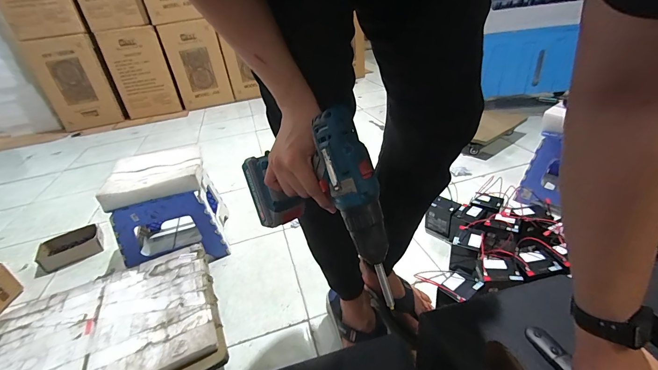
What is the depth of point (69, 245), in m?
1.114
